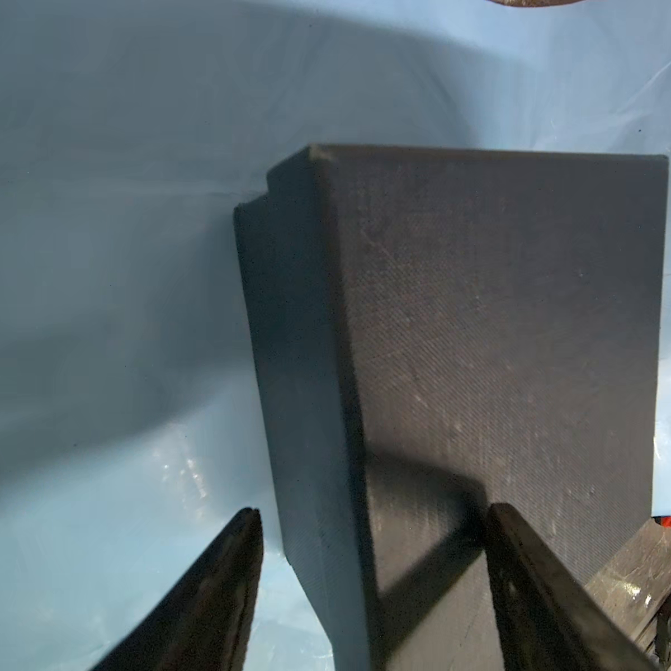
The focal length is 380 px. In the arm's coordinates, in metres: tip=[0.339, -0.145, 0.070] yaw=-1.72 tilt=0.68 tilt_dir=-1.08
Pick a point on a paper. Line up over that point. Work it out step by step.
Paper: at (41, 261)
Going straight down, the gripper lands at: (374, 534)
Error right in the image ≈ -0.068 m
Error up in the image ≈ 0.065 m
Image right, in the arm's axes = (cos(yaw), sin(yaw)) = (cos(-1.72), sin(-1.72)) = (-0.149, -0.989)
Image up, in the arm's axes = (-sin(yaw), cos(yaw)) = (0.989, -0.149)
Move = error right × image right + error up × image up = -0.068 × (-0.149, -0.989) + 0.065 × (0.989, -0.149) = (0.074, 0.058) m
Target = tip + move = (0.339, -0.145) + (0.074, 0.058) = (0.413, -0.087) m
Distance to move = √(0.074² + 0.058²) = 0.094 m
Lined up already (within 0.02 m)? 0.094 ≥ 0.02, so no
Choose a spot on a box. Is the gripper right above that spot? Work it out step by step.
Box: at (477, 320)
Going straight down, the gripper lands at: (374, 534)
Error right in the image ≈ 0.017 m
Error up in the image ≈ 0.051 m
Image right, in the arm's axes = (cos(yaw), sin(yaw)) = (cos(-1.72), sin(-1.72)) = (-0.149, -0.989)
Image up, in the arm's axes = (-sin(yaw), cos(yaw)) = (0.989, -0.149)
Move = error right × image right + error up × image up = 0.017 × (-0.149, -0.989) + 0.051 × (0.989, -0.149) = (0.048, -0.024) m
Target = tip + move = (0.339, -0.145) + (0.048, -0.024) = (0.387, -0.169) m
Distance to move = √(0.048² + (-0.024)²) = 0.054 m
Lined up (within 0.02 m)? 0.054 ≥ 0.02, so no
